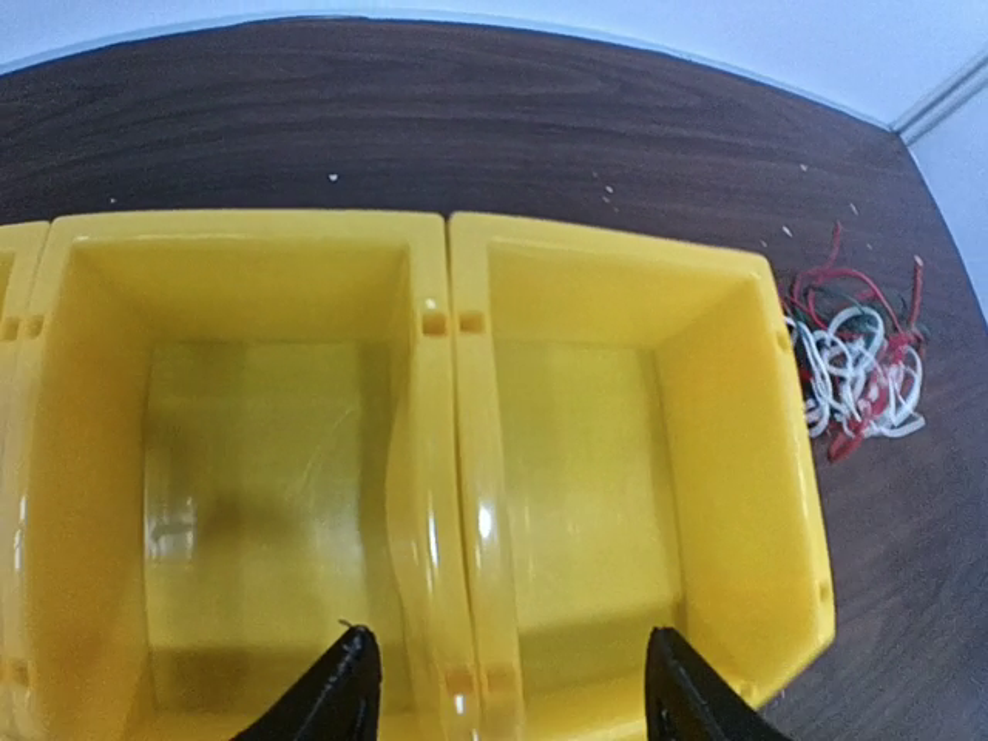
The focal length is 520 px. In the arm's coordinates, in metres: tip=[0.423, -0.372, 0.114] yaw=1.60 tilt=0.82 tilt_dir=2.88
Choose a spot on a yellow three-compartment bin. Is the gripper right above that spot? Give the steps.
Yellow three-compartment bin: at (275, 439)
Spot straight below the gripper: (488, 642)
Gap right in the picture ≈ -0.065 m
Gap up in the picture ≈ 0.062 m
Picture right, in the arm's axes = (cos(yaw), sin(yaw)) = (cos(1.60), sin(1.60)) = (-0.029, 1.000)
Picture up, in the arm's axes = (-sin(yaw), cos(yaw)) = (-1.000, -0.029)
Move = gap right × picture right + gap up × picture up = -0.065 × (-0.029, 1.000) + 0.062 × (-1.000, -0.029) = (-0.060, -0.067) m
Goal = tip + move = (0.423, -0.372) + (-0.060, -0.067) = (0.363, -0.439) m
Length of the move = √((-0.060)² + (-0.067)²) = 0.090 m
Lined up (within 0.02 m)? 0.090 ≥ 0.02, so no
